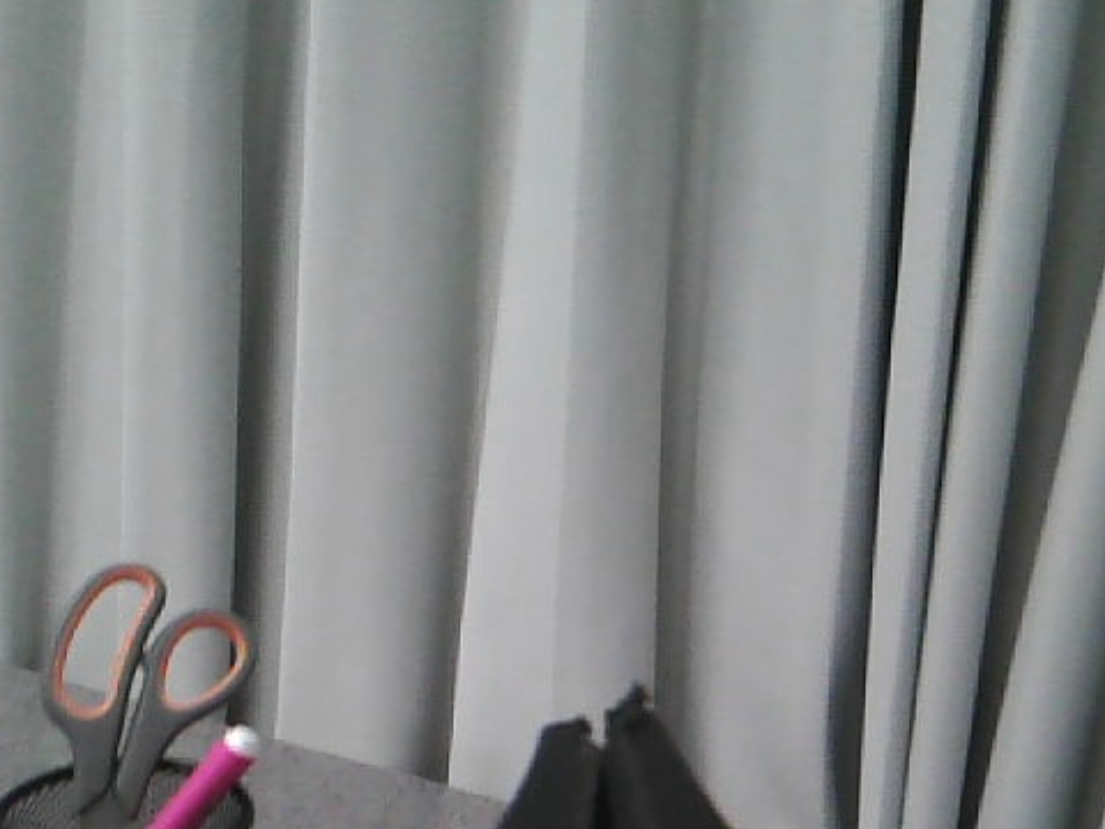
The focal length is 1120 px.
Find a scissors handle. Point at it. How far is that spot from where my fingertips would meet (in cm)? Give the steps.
Where the fingertips would meet: at (614, 801), depth ≈ 11.7 cm
Scissors handle: at (162, 715), depth ≈ 45.7 cm
Forward = object depth − fingertip depth = 45.7 − 11.7 = 34.0 cm
Right of the fingertips ≈ -18.0 cm
Down from the fingertips ≈ 5.7 cm
Straight-line distance = √(forward² + right² + down²) = √(34.0² + (-18.0)² + 5.7²) = 38.9 cm
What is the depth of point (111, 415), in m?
0.751
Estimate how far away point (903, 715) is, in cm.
61.8
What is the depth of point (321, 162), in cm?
63.4
